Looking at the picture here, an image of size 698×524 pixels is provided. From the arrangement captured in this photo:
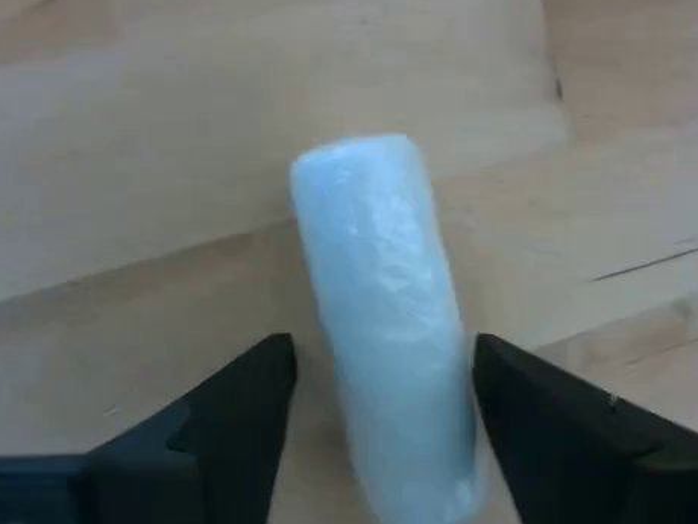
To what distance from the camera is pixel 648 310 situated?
0.148 meters

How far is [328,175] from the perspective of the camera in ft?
0.315

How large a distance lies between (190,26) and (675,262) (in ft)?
0.492

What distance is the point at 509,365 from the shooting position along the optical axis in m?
0.088

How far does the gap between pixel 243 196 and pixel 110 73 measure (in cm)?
4.1

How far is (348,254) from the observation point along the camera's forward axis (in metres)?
0.097

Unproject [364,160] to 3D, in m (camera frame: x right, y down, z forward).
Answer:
(0.003, -0.020, 0.096)

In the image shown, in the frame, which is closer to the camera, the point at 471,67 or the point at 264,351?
the point at 264,351

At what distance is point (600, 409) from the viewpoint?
2.76 inches

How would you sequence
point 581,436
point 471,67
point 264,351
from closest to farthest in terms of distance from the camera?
point 581,436 < point 264,351 < point 471,67

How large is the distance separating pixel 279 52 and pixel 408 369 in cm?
8.1

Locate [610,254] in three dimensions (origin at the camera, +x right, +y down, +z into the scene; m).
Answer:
(0.076, -0.002, 0.144)

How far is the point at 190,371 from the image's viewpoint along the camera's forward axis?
4.86 inches

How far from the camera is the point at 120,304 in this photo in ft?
0.390

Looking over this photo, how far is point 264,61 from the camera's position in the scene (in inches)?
4.70

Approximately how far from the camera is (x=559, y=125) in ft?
0.446

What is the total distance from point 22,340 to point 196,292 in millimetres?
42

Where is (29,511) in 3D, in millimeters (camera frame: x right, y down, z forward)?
(-23, 18, 35)

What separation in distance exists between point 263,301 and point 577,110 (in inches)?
3.93

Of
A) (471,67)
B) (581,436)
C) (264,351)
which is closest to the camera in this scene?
(581,436)

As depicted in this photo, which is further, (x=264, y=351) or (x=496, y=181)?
(x=496, y=181)

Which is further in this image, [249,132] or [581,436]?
[249,132]

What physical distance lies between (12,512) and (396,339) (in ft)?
0.237
